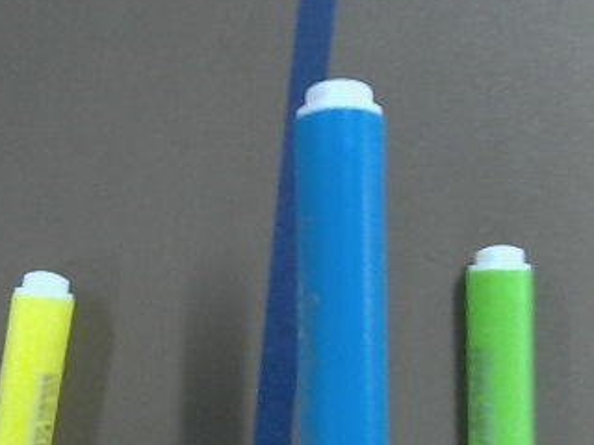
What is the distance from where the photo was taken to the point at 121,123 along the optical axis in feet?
0.760

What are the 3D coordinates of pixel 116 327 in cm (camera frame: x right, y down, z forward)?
(-4.8, 2.8, 22.6)

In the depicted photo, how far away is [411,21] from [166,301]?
0.326ft

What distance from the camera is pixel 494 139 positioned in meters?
0.227

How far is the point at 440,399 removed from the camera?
221mm

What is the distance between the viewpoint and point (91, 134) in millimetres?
232

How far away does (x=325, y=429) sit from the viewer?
0.142 m

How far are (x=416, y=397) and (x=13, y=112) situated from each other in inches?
5.22

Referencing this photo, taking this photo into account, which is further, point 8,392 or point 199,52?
point 199,52

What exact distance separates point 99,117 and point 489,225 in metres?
0.108

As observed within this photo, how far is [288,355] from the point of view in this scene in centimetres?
22.3

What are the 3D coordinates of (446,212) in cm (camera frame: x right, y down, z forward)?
(3.9, -0.3, 22.6)

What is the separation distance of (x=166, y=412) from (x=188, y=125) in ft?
0.252

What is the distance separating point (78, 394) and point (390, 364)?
82mm

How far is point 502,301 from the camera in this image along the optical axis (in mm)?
210

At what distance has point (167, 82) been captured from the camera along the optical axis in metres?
0.232

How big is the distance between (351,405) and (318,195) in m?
0.036

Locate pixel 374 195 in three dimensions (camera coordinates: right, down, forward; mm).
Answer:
(13, -5, 148)

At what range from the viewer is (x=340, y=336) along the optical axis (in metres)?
0.143
